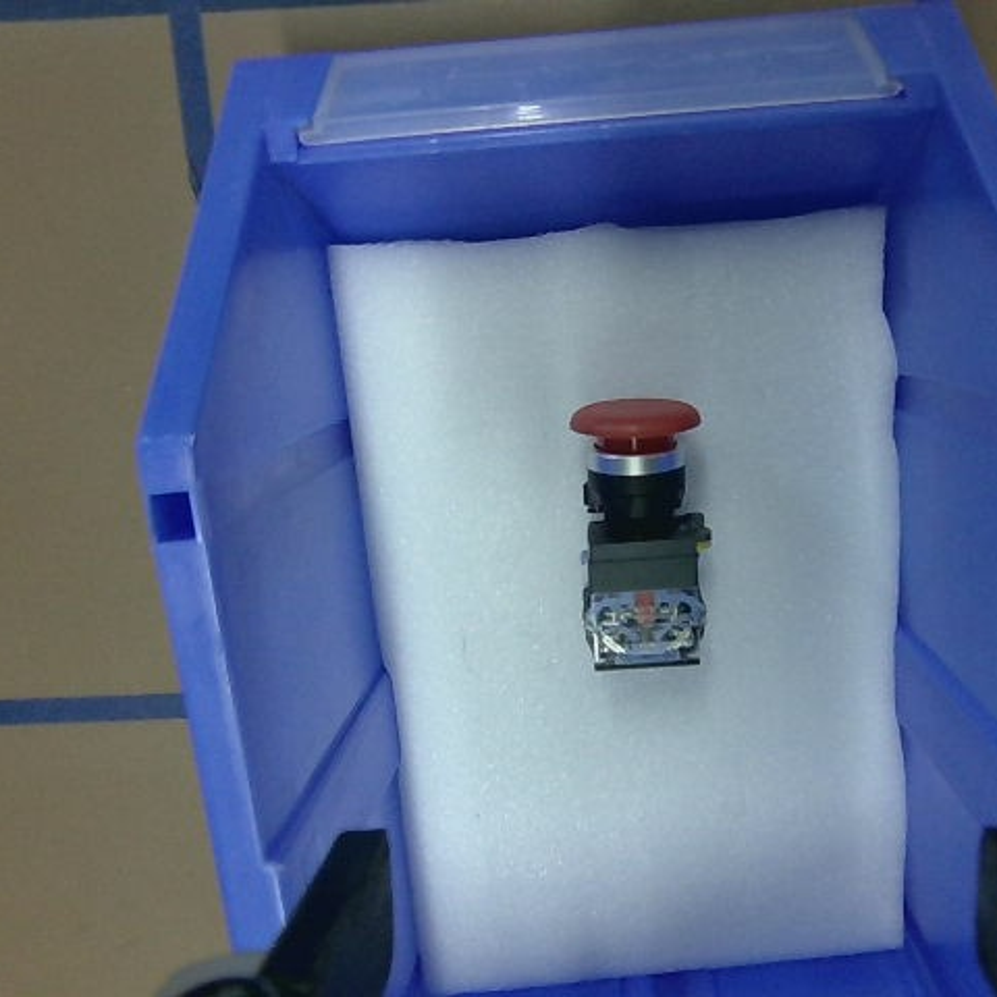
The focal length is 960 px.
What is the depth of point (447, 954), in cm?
33.8
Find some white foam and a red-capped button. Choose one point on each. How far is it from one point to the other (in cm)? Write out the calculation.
White foam: at (661, 819), depth: about 33.2 cm
Red-capped button: at (624, 424), depth: about 27.1 cm
Difference across the image: about 13.2 cm
Depth difference = 33.2 - 27.1 = 6.1 cm
Straight-line distance = sqrt(difference across the image^2 + depth difference^2) = sqrt(13.2^2 + 6.1^2) = 14.5 cm
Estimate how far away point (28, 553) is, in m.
0.34
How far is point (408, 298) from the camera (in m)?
0.29
